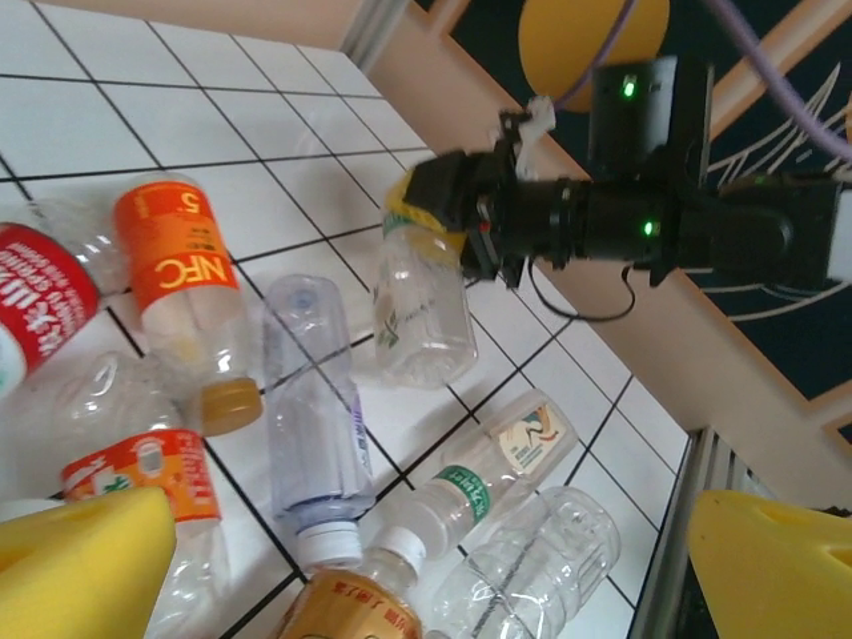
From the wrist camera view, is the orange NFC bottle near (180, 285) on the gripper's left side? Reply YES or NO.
YES.
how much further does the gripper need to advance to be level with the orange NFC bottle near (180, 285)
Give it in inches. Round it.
8 inches along the approach axis.
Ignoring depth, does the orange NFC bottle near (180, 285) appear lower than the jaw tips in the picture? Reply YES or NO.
NO.
